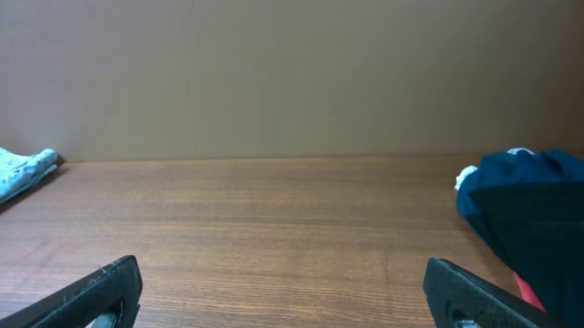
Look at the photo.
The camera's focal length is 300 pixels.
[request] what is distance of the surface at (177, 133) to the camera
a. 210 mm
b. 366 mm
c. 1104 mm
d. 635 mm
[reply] d
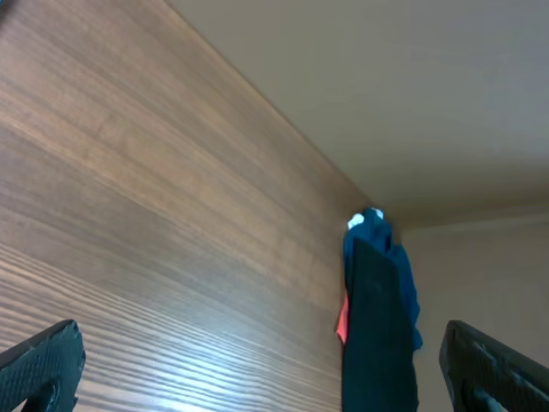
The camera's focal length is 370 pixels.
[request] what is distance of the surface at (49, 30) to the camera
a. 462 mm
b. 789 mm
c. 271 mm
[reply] a
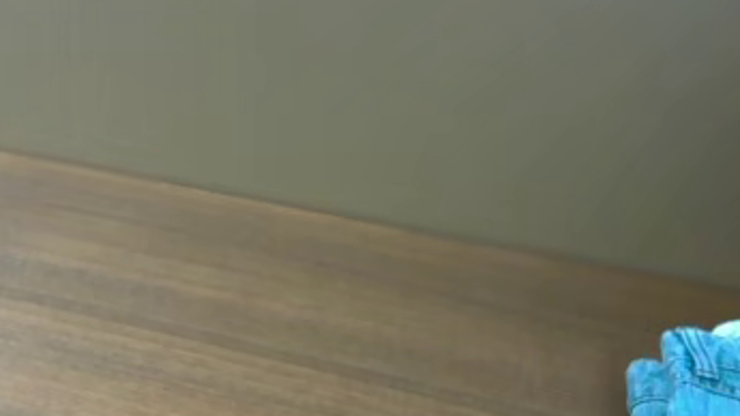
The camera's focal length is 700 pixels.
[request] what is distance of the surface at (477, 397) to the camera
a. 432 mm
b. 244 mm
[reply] a
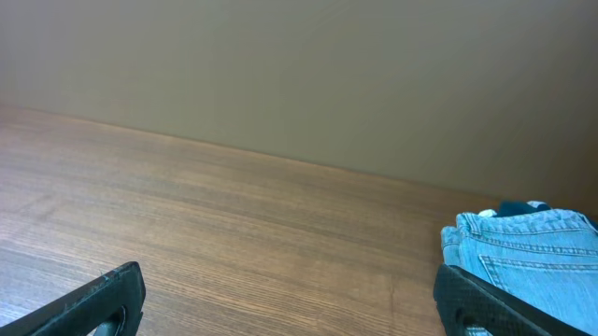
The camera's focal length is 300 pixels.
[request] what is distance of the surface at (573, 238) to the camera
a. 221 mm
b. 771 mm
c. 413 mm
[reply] c
